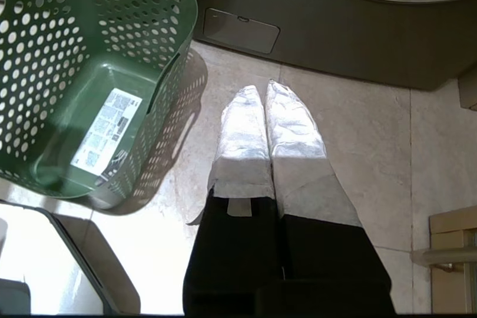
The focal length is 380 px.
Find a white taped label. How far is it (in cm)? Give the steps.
Position in the image: (97, 148)
Endpoints: (89, 172), (122, 91)
Apparent span = √((122 - 89)² + (172 - 91)²) = 87 px
True span ≈ 19.3 cm
Depth = focal length · true span / apparent span = 380 · 19.3 / 87 = 84.3 cm
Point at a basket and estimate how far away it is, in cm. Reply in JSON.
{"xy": [45, 103], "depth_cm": 76.5}
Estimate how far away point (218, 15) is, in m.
0.823
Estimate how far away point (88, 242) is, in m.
0.735
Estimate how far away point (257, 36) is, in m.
0.865
